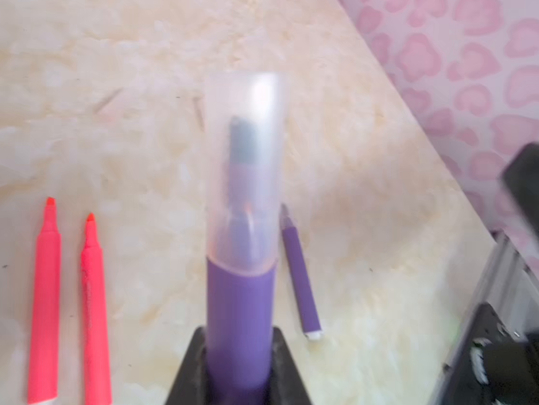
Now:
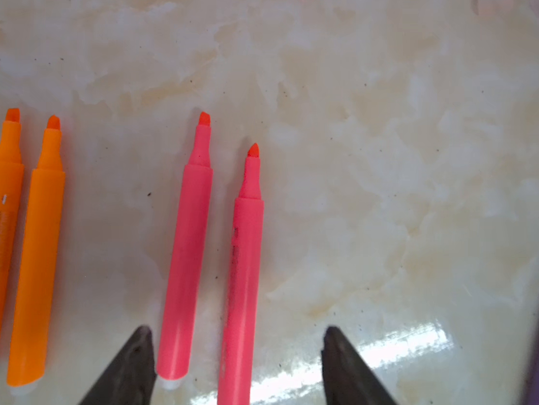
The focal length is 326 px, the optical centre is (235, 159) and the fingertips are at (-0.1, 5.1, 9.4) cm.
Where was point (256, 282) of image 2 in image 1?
[104, 306]
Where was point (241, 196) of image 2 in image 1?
[85, 248]
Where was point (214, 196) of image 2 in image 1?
[64, 255]
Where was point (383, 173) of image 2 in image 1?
[174, 220]
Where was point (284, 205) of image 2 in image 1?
[116, 251]
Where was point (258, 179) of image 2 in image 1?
[96, 235]
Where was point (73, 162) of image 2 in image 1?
out of view
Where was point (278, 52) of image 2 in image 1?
[98, 156]
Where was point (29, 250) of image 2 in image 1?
out of view
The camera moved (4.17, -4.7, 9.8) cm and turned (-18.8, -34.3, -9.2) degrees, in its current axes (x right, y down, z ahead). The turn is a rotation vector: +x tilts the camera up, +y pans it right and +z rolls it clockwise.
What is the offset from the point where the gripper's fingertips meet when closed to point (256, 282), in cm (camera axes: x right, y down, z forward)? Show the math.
In image 1: (104, 306)
Lens distortion: small
Without the rotation = (104, 306) rotated by (18.8, 34.3, 9.2) degrees = (299, 179)
Shift in y = 179 − 282 = -103 px
Pixels from centre = 179 − 159 = 20 px
Depth = (focal length × move down − pixels from centre × move ahead) / shift = (326 × (-4.7) − 20 × 9.8) / (-103) = (-1532.2 − 196) / (-103) = -1728.2 / (-103) = 16.8 cm
Right of the camera ≈ 1.1 cm
Down from the camera ≈ 5.9 cm
From the fingertips = (right, down, depth) − fingertips = (1.1, 5.9, 16.8) − (-0.1, 5.1, 9.4) = (1.2, 0.8, 7.4) cm
Between the fingers? no
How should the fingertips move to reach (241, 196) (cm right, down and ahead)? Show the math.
In image 1: (85, 248)
Lens distortion: small, but non-square pixels can throw off triangulation
Estimated depth ≈ 16.3 cm
Right of the camera ≈ 0.3 cm
Down from the camera ≈ 1.7 cm
From the fingertips = (right, down, depth) − fingertips = (0.3, 1.7, 16.3) − (-0.1, 5.1, 9.4) = (0.4, -3.4, 6.9) cm
Between the fingers? no
